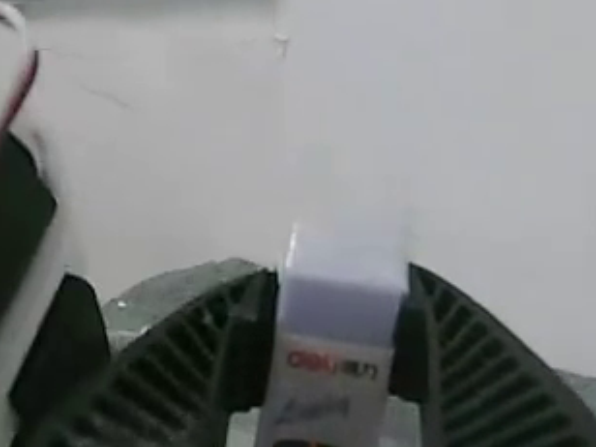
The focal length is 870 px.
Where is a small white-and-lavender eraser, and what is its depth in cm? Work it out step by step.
Position in the image: (324, 424)
Opposite edges: (266, 398), (384, 418)
Size in the image = √((384 - 266)² + (418 - 398)²) = 120 px
True size ≈ 1.7 cm
Distance = focal length · true size / size in the image = 870 · 1.7 / 120 = 12.3 cm
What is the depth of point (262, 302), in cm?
11.8
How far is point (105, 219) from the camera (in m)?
0.730
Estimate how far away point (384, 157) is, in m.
0.490
